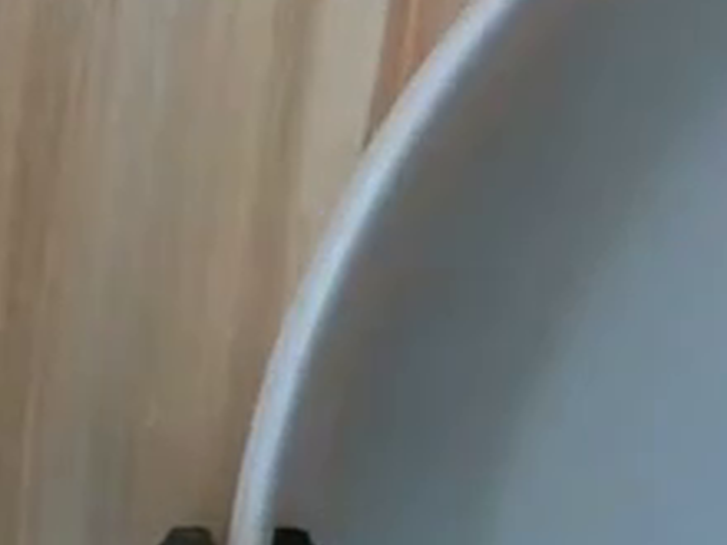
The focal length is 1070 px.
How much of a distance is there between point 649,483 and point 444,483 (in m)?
0.026

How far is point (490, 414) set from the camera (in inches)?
4.66

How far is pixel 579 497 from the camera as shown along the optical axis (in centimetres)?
12.5

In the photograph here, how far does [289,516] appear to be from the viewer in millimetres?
106

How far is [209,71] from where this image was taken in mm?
106

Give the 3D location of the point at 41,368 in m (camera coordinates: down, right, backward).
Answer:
(0.010, -0.033, -0.105)

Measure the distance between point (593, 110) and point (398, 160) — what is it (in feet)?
0.077

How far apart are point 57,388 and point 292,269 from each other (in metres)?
0.027

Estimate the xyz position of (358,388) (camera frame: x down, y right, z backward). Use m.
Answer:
(0.012, -0.001, -0.110)

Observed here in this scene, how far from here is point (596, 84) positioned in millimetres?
115

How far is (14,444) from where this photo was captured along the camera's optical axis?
105 millimetres

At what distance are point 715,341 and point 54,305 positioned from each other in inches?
2.86

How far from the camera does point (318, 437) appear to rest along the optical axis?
10.7 cm

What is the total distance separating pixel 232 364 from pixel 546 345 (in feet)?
0.111

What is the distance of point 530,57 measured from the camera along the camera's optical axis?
0.363 feet

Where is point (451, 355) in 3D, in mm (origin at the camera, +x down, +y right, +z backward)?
(9, 9, -115)

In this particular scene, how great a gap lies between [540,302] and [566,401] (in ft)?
0.039

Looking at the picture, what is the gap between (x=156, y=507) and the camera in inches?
4.35
